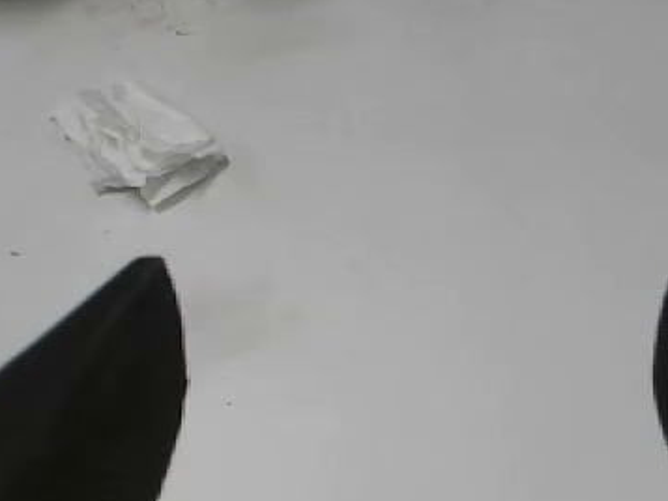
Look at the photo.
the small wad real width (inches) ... 1.7
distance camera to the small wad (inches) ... 14.9
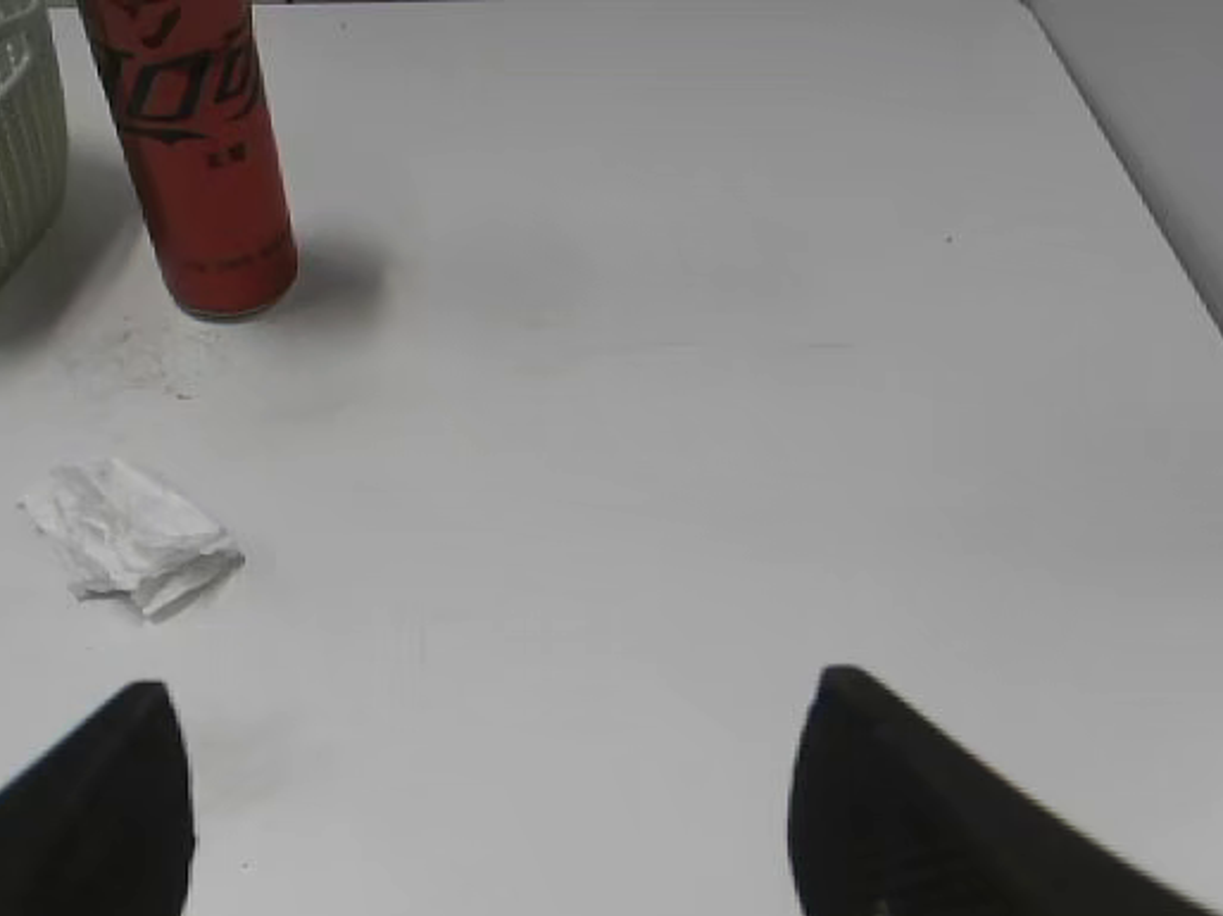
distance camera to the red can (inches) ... 15.8
